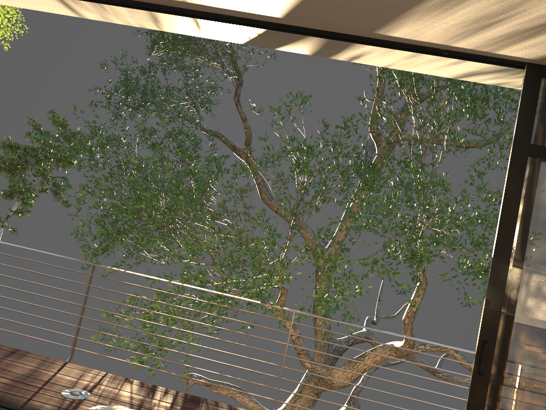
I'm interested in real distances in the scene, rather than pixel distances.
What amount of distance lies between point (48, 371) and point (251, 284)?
2.96m

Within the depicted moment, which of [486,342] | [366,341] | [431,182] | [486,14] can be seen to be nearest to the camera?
[486,14]

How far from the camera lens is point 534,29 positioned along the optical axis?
2.01 meters

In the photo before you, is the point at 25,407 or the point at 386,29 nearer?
the point at 386,29

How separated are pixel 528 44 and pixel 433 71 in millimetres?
1037

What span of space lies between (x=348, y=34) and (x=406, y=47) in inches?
13.2

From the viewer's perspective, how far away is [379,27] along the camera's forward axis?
2439 millimetres

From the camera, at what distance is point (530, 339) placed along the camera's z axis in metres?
2.39

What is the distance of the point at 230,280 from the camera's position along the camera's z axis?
576 centimetres

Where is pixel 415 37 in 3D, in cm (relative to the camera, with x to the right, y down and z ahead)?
(75, -87, 248)

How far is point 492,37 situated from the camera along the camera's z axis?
2229 mm

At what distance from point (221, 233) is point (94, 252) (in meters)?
3.56

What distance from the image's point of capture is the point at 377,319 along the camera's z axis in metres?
14.2

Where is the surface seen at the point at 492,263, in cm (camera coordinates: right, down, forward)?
(113, 30, 245)

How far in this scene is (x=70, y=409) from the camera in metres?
3.07

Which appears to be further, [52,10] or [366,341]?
[366,341]

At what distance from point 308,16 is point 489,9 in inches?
36.9

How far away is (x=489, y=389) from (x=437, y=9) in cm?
185

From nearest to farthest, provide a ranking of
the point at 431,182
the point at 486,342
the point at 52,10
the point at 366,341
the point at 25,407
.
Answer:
the point at 486,342, the point at 25,407, the point at 52,10, the point at 431,182, the point at 366,341

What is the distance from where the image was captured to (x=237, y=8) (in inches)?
104

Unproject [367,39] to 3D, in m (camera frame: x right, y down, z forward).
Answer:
(0.53, -0.93, 2.69)

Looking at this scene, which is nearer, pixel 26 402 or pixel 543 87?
pixel 543 87

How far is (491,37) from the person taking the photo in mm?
2231
